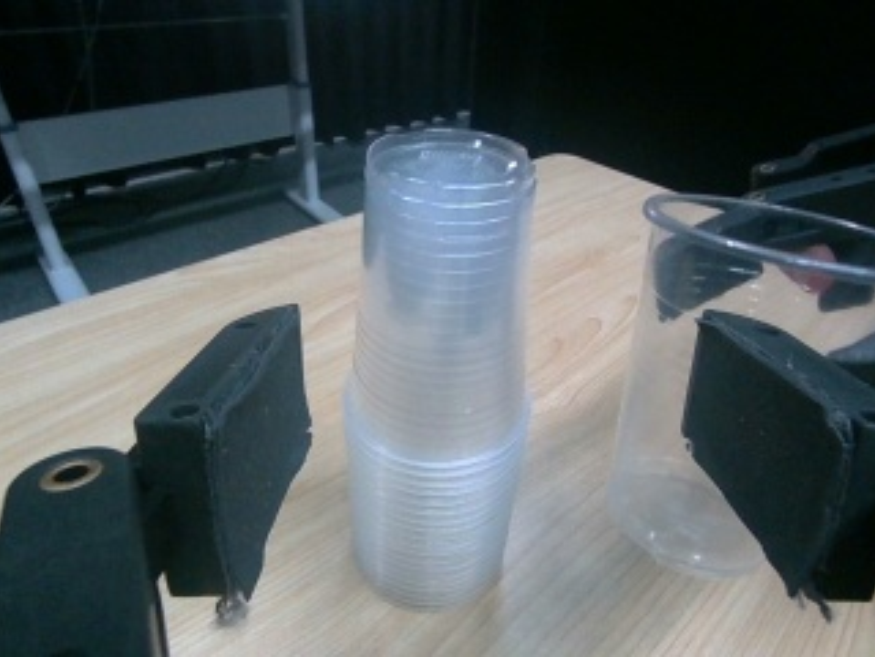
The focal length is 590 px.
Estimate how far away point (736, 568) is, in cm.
17.1
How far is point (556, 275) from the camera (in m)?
0.490
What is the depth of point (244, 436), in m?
0.077
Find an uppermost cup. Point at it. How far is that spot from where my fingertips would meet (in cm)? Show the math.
Where the fingertips would meet: pixel (496, 363), depth ≈ 11.2 cm
Uppermost cup: pixel (441, 165), depth ≈ 16.8 cm
Forward = object depth - fingertip depth = 16.8 - 11.2 = 5.6 cm
Right of the fingertips ≈ -1.0 cm
Down from the fingertips ≈ -5.3 cm
Straight-line distance = √(forward² + right² + down²) = √(5.6² + (-1.0)² + (-5.3)²) = 7.8 cm
